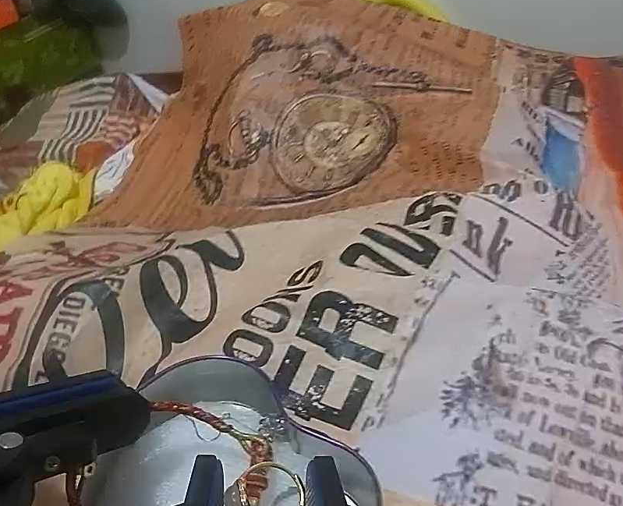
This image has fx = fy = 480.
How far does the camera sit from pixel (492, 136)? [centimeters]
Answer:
41.0 cm
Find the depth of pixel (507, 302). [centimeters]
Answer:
22.4 cm
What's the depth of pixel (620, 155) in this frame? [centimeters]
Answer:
46.9 cm
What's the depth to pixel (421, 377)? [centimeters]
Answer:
20.4 cm
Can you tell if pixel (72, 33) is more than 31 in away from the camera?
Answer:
yes
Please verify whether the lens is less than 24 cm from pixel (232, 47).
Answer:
no
